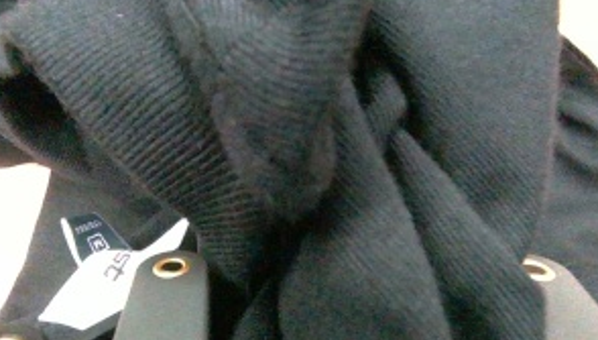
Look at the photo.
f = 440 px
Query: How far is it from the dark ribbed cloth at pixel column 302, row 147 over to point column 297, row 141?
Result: roughly 0.1 cm
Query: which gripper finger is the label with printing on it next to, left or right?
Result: The left one
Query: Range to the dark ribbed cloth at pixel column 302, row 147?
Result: roughly 5.5 cm
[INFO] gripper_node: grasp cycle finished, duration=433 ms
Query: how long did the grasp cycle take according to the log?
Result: The log says the grasp cycle took 433 ms.
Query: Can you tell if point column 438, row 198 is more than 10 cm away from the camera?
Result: no
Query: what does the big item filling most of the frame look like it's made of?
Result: It looks like soft knitted fabric.
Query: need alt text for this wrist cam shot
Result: Close-up of bunched dark ribbed fabric between two grey gripper fingers.
